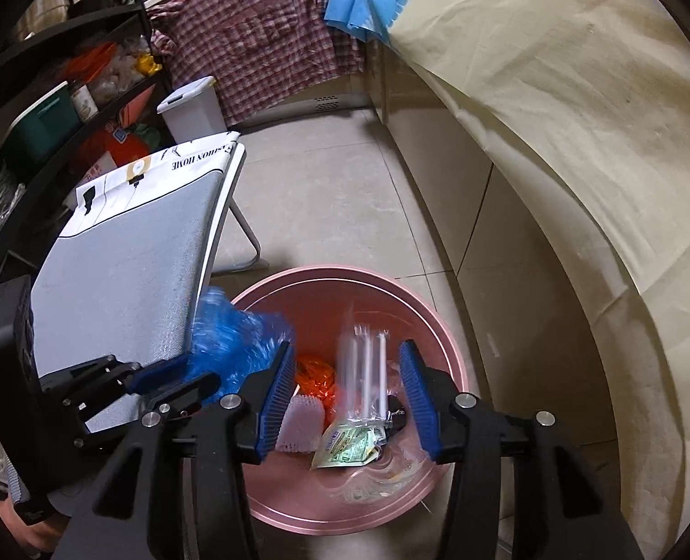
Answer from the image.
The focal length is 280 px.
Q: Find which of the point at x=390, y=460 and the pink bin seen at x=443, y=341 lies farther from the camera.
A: The point at x=390, y=460.
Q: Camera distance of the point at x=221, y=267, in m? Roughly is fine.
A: 0.65 metres.
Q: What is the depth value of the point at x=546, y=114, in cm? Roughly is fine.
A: 10 centimetres.
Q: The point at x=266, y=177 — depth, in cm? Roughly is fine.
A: 86 centimetres.
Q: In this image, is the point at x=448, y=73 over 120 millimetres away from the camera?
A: Yes.
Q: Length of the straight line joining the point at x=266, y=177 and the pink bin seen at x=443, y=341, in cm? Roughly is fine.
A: 83 centimetres.
